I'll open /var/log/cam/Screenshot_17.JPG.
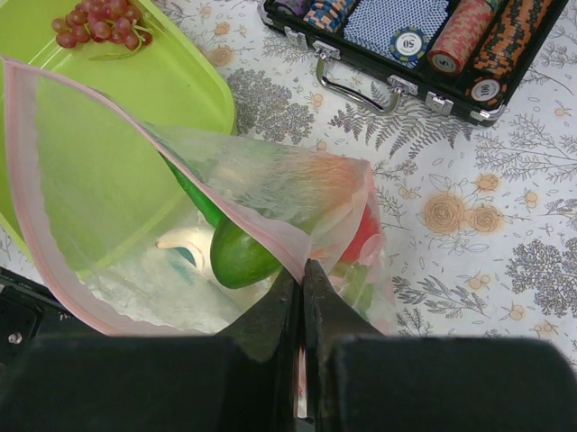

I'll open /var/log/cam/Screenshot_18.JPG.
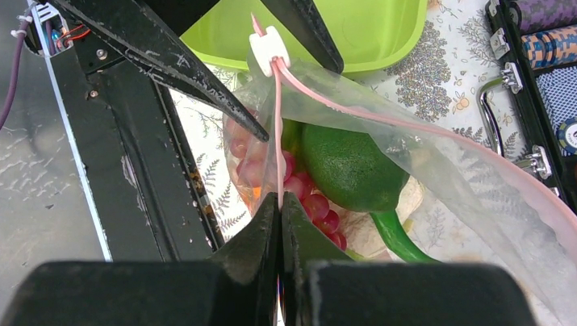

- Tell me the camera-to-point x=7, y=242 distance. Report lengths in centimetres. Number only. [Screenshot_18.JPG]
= 43.4
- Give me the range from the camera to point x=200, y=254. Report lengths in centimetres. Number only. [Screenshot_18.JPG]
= 41.1
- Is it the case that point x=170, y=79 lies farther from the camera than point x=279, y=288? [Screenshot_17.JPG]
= yes
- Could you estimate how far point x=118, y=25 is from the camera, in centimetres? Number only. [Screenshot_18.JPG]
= 12.5
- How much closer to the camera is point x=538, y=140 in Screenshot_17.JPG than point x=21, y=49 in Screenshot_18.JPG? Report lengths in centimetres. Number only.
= 8.2
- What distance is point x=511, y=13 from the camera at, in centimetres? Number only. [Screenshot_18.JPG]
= 38.7
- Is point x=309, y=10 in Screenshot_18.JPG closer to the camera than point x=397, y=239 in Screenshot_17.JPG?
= yes
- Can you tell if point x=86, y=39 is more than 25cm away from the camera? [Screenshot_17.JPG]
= yes
